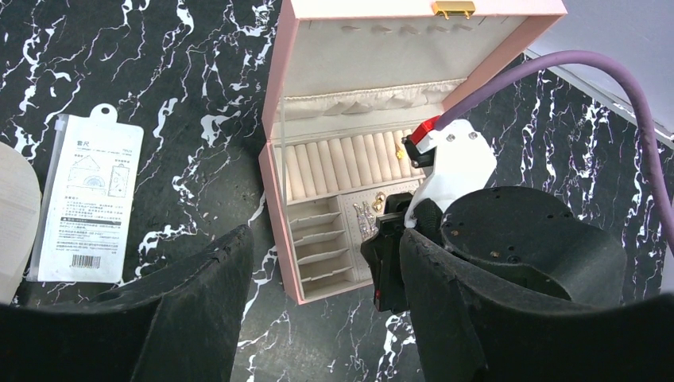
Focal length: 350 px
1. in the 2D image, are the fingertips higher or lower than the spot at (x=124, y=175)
lower
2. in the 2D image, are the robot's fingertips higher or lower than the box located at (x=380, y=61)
lower
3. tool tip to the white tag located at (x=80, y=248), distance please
33.3 centimetres
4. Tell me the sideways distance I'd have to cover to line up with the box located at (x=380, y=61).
4.6 centimetres right
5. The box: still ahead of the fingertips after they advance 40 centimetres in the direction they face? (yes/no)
no
